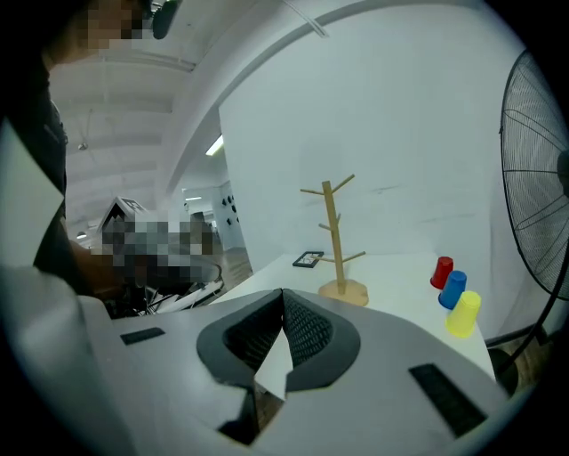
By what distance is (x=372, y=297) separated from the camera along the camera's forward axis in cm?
32.3

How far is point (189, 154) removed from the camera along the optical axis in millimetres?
1647

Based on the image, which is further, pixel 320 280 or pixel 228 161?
pixel 228 161

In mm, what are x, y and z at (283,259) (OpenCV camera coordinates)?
(-5, 197, 788)

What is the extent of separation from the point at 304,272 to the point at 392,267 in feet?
1.187

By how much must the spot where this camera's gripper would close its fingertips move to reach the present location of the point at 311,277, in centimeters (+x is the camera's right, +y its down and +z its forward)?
(12.1, 15.6, 42.1)

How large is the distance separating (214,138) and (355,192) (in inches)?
139.98

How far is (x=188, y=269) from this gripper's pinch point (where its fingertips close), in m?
0.142

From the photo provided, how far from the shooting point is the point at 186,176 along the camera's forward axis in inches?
143.26

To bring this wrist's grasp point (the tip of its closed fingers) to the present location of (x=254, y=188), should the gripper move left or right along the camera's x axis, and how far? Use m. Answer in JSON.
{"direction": "left", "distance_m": 0.197}

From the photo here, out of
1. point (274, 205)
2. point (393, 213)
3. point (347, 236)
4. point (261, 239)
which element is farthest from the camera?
point (261, 239)

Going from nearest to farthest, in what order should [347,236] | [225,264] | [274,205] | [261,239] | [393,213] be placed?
[393,213], [347,236], [274,205], [261,239], [225,264]

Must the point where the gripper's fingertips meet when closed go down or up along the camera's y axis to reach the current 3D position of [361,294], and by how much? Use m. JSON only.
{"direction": "down", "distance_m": 0.146}

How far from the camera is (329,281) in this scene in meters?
0.467

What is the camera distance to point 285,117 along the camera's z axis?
0.634 m

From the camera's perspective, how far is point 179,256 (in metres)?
0.162

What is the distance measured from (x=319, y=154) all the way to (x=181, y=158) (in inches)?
85.87

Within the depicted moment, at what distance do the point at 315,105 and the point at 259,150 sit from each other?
430 mm

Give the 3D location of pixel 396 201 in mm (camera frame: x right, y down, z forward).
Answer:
(465, -103, 453)

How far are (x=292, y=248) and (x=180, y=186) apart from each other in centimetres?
457.2

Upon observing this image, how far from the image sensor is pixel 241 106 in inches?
31.23

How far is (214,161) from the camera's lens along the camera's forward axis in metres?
4.045

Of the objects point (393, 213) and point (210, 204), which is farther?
point (210, 204)

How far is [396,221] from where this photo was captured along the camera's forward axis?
470 mm

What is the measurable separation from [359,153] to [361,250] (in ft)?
1.455

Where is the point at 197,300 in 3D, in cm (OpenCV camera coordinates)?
(-129.3, 110.8, 166.2)

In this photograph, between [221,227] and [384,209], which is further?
[221,227]
